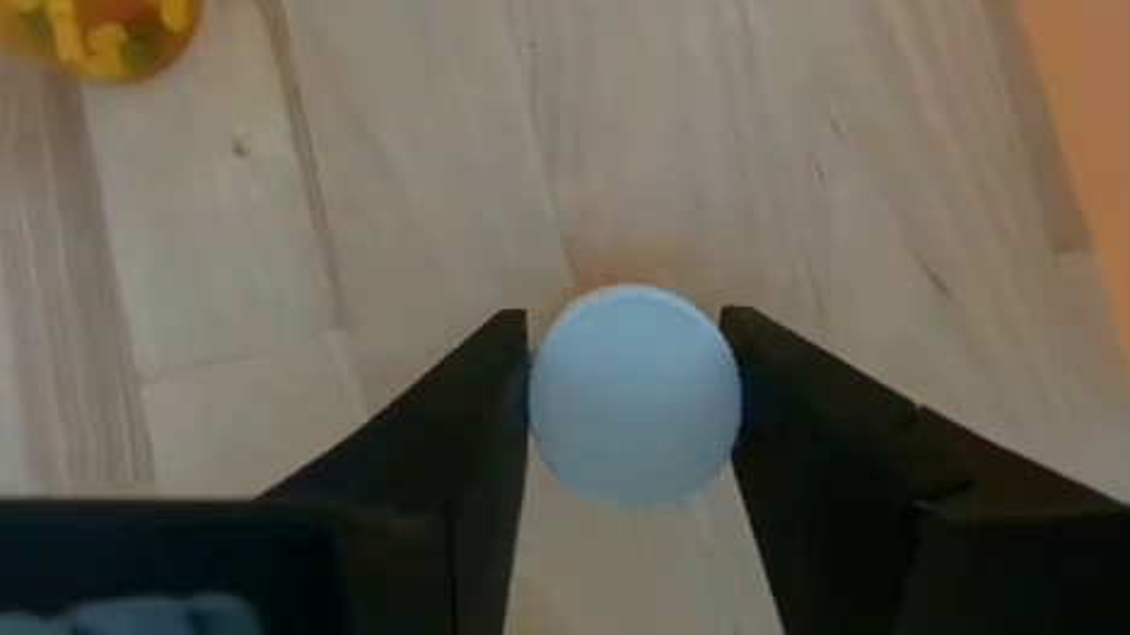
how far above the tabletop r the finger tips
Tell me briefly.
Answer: The fingertips are 4.9 centimeters off the tabletop.
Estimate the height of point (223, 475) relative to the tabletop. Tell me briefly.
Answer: Relative to the tabletop, the height of point (223, 475) is 0.0 centimeters.
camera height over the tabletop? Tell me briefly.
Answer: The camera is 16.0 centimeters above the tabletop.
